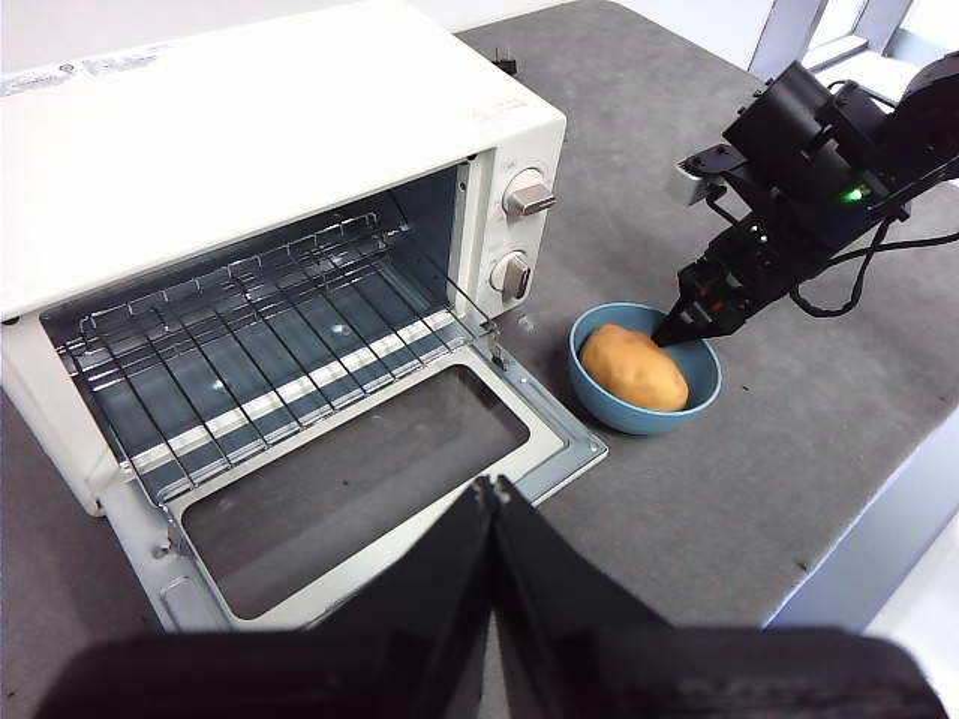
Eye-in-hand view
What lateral offset do the fingertips have to make up to be aligned with the potato @ 621,358? (Unit: cm) Format: JSON Use signs: + is right.
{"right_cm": 10.2}
What advance is still needed to bring the fingertips level with the potato @ 621,358? (Unit: cm) Format: JSON
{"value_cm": 39.9}
